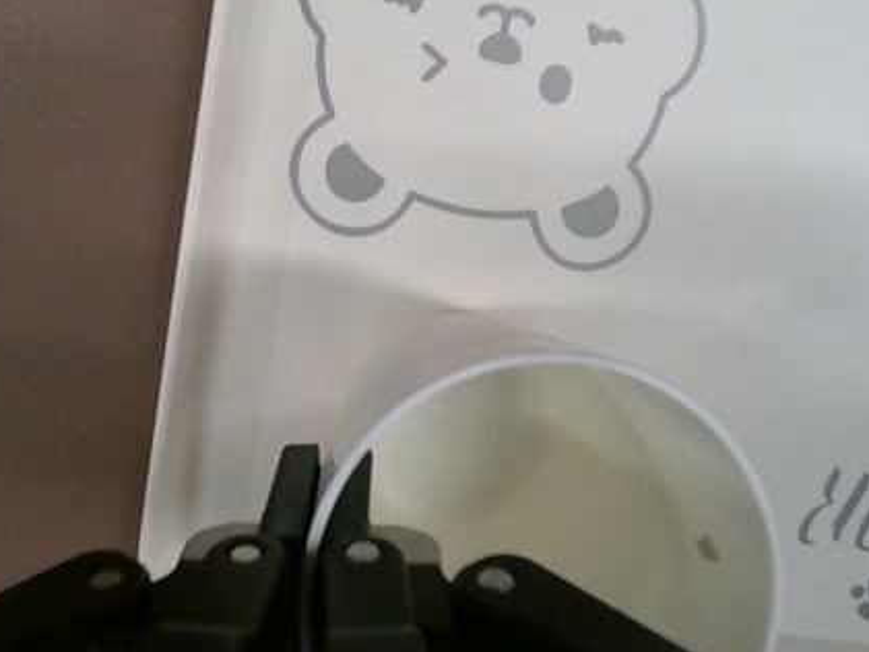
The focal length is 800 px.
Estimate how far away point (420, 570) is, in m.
0.119
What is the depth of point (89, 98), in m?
0.198
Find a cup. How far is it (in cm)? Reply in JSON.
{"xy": [517, 442], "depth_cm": 20.0}
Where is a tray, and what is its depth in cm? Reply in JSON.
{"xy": [678, 112], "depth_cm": 20.7}
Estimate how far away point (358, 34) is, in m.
0.197
